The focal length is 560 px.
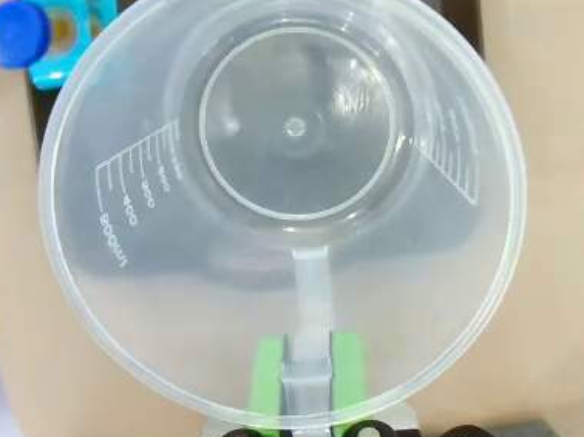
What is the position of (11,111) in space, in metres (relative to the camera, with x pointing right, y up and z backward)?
(-0.196, 0.075, -0.355)

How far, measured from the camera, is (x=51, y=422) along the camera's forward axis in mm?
422

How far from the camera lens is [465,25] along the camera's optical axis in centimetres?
32.7

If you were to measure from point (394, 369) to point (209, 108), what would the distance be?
10.6 cm

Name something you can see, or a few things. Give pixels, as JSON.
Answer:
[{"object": "clear measuring beaker", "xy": [280, 164]}]

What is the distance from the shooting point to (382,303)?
0.141m

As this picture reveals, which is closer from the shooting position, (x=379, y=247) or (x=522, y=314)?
(x=379, y=247)

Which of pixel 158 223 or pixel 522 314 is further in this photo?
pixel 522 314

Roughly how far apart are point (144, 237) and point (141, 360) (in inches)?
1.45

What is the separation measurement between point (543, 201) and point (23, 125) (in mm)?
373

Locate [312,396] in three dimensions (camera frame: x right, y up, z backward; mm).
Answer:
(5, -38, -116)

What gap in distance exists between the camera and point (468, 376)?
1.362 ft

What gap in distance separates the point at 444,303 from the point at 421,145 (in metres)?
0.061

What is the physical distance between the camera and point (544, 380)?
41.9cm

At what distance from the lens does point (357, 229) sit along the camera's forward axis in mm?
188

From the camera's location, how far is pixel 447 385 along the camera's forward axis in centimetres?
41.7

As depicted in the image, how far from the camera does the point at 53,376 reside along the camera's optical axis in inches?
16.11

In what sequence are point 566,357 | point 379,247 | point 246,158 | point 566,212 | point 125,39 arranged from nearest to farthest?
point 125,39, point 379,247, point 246,158, point 566,212, point 566,357
